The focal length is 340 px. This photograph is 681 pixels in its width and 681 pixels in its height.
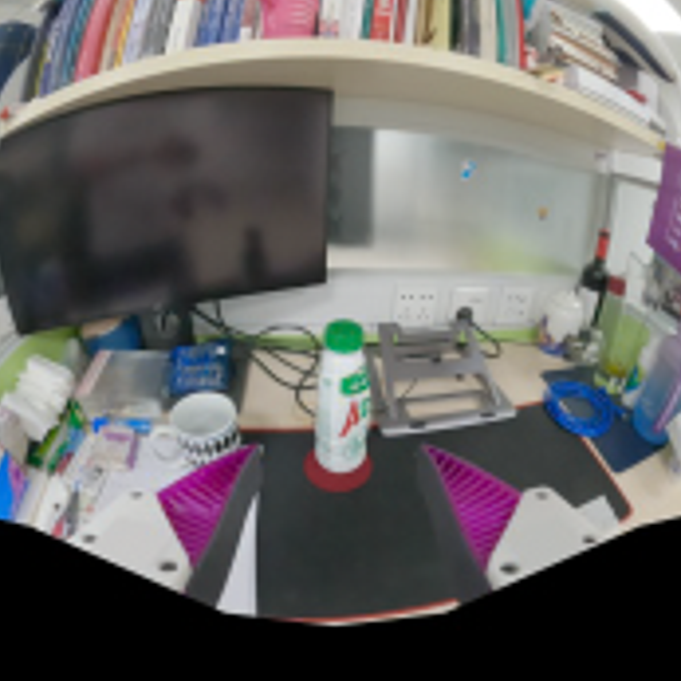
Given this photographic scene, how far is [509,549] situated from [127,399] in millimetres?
519

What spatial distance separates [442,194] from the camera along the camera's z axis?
1.863 feet

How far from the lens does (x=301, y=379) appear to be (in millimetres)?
579

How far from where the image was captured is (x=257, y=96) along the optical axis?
1.210ft

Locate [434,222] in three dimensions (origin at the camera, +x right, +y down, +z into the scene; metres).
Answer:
(0.176, -0.216, 0.594)

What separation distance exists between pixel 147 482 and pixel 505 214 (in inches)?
29.69

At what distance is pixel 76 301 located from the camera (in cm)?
40.6

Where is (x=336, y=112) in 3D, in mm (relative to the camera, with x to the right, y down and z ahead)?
(-6, -373, 475)

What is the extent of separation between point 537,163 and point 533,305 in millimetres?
306

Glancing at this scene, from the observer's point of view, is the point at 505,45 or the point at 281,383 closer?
the point at 505,45

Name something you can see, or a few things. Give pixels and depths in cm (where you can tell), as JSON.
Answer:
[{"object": "white cup", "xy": [202, 431]}, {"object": "white bottle", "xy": [344, 407], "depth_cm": 36.6}, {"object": "metal tray", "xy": [434, 379], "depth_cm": 59.4}, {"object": "black monitor", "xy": [163, 202], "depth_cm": 39.8}, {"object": "dark mat", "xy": [336, 537], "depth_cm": 34.2}]

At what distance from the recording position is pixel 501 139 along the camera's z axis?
510 mm

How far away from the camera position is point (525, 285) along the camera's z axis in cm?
64.7

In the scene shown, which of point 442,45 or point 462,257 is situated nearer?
point 442,45

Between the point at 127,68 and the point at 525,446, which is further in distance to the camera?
the point at 525,446

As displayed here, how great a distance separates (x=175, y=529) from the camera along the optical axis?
0.078 metres

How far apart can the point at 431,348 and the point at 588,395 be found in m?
0.336

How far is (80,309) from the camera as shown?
41.5cm
